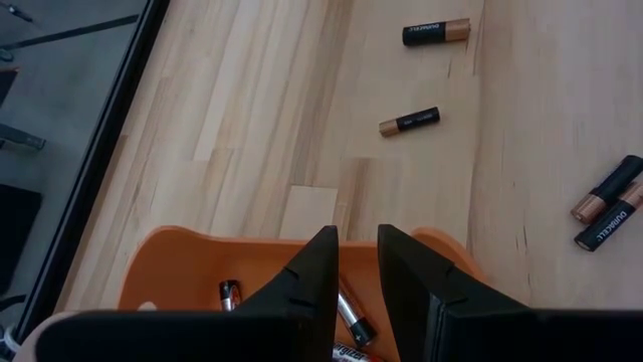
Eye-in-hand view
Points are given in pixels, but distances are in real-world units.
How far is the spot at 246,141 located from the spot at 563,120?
Roughly 24.2 centimeters.
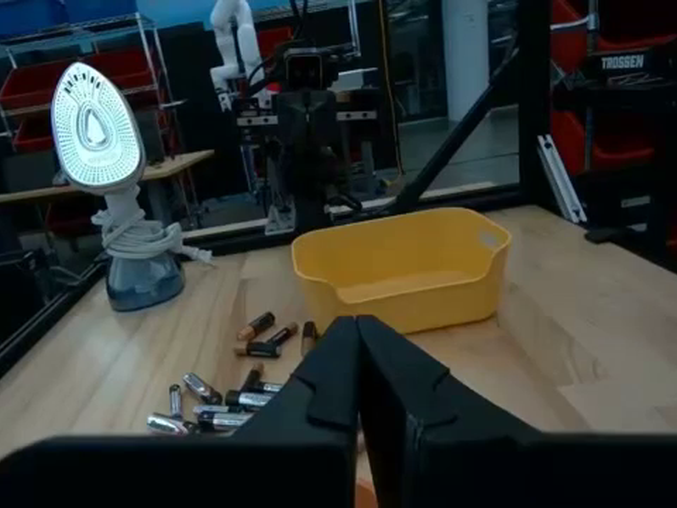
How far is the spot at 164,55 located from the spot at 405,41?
Roughly 206.4 centimeters.
